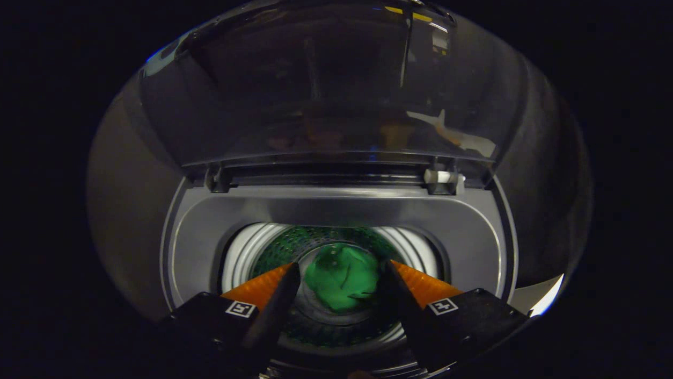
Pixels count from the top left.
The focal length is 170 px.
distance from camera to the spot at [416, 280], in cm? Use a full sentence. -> The spot at [416, 280] is at a depth of 10.2 cm.
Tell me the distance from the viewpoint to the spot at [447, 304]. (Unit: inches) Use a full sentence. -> The depth of the spot at [447, 304] is 2.2 in.
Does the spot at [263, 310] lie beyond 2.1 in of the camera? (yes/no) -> Yes
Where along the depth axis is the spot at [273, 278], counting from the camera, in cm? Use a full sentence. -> The spot at [273, 278] sits 11.4 cm from the camera.
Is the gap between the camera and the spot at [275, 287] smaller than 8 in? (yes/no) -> Yes
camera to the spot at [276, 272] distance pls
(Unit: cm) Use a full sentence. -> Looking through the camera, the spot at [276, 272] is about 12.6 cm away.
